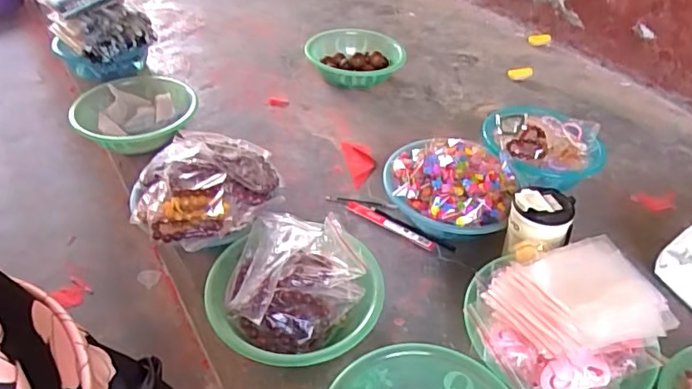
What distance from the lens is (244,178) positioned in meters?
0.823

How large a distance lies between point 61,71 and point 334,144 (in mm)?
1186

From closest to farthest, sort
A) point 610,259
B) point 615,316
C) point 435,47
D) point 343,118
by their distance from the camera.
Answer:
point 615,316
point 610,259
point 343,118
point 435,47

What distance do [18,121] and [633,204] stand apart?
1618 mm

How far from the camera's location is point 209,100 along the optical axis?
1.260m

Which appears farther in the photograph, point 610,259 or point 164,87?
point 164,87

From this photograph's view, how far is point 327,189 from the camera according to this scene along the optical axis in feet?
3.306

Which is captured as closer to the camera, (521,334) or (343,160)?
(521,334)

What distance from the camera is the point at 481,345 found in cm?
67.2

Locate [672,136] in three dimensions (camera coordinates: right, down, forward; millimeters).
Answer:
(714, -126, 1171)

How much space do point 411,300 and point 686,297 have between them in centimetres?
42.9

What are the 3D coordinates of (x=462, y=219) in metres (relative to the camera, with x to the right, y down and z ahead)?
(0.183, 0.040, 0.842)

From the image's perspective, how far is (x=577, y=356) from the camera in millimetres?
593

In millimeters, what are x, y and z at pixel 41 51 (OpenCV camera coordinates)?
(-1088, -509, 1909)

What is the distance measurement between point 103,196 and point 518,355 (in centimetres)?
102.2

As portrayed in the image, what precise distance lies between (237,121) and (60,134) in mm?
629

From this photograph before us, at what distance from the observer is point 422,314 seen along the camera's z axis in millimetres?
795

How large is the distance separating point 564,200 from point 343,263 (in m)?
0.336

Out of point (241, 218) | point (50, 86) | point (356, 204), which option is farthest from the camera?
point (50, 86)

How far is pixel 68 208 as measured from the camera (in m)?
1.281

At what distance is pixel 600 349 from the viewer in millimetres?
613

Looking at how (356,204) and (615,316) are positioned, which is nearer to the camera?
(615,316)

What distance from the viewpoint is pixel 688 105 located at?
4.172ft
